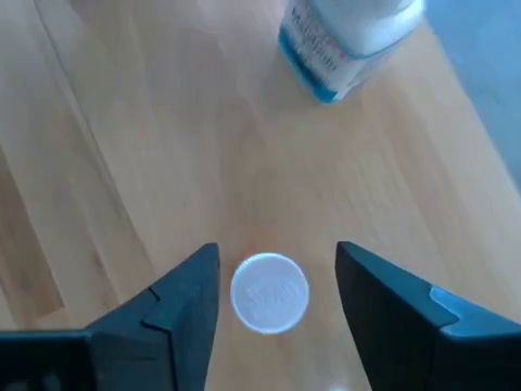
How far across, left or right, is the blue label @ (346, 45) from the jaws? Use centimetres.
2.7 centimetres right

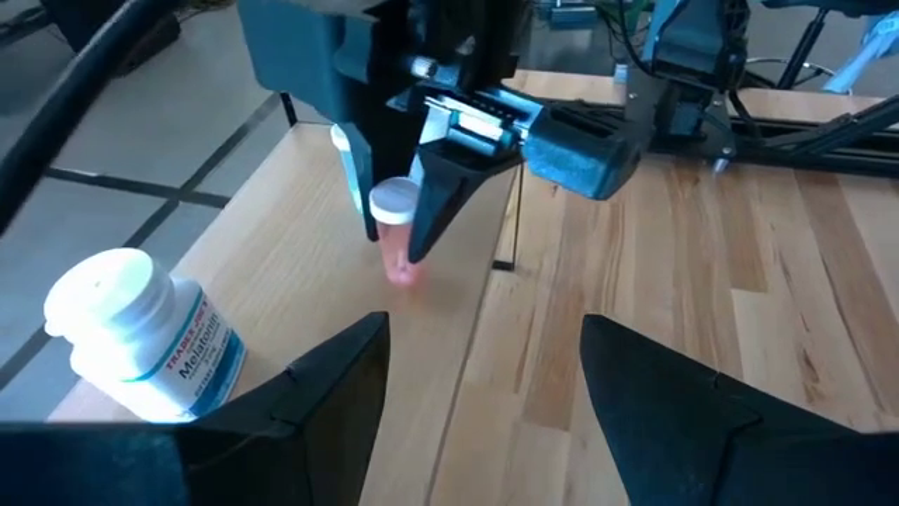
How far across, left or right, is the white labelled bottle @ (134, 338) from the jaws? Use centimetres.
13.2 centimetres left

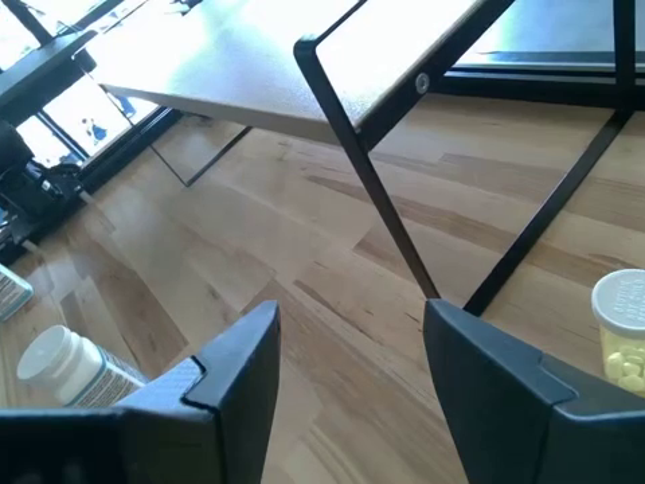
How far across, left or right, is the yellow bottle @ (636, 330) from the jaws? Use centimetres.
10.3 centimetres right

